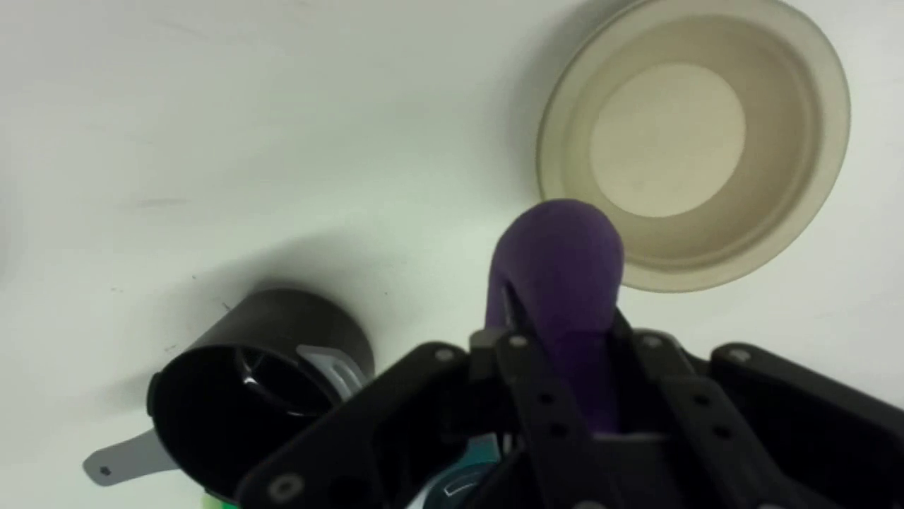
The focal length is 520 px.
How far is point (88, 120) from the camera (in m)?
0.31
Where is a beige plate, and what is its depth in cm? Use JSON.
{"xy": [667, 141], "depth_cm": 30.0}
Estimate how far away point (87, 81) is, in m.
0.30
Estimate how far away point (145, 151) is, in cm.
31.9
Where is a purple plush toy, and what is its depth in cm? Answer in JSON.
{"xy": [554, 259], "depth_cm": 15.3}
